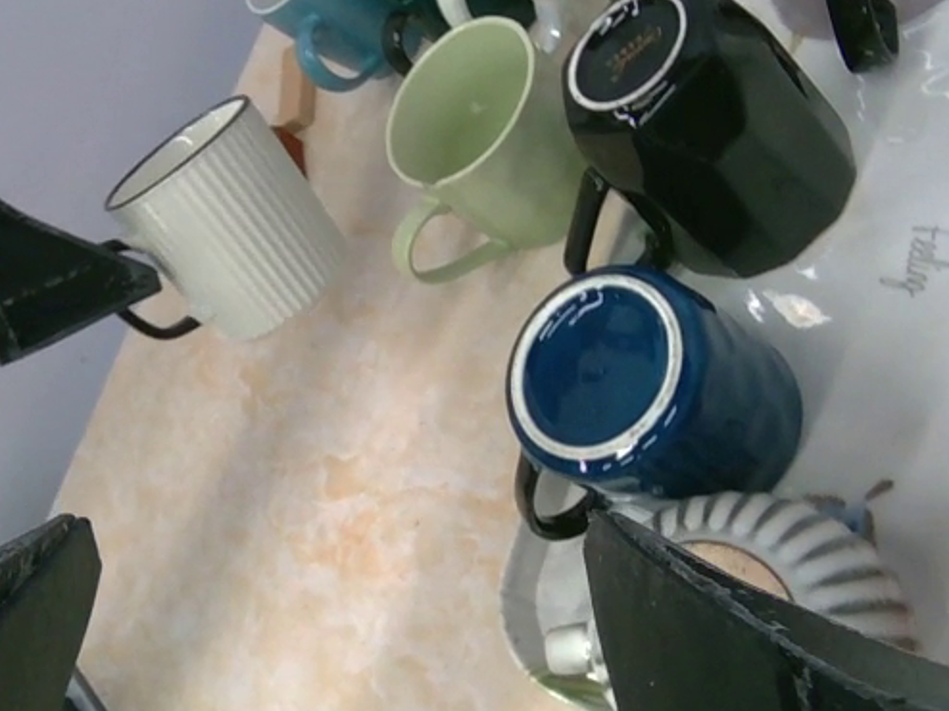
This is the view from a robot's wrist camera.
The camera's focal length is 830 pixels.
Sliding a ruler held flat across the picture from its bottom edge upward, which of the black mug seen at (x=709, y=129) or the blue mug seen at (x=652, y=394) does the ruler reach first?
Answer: the blue mug
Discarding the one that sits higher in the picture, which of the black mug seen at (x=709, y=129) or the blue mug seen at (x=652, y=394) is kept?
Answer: the blue mug
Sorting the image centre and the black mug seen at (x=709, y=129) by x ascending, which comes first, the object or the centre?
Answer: the centre
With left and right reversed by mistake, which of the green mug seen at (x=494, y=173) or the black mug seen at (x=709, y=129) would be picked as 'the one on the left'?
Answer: the black mug
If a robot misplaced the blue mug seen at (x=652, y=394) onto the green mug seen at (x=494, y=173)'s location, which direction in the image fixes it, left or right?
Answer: right
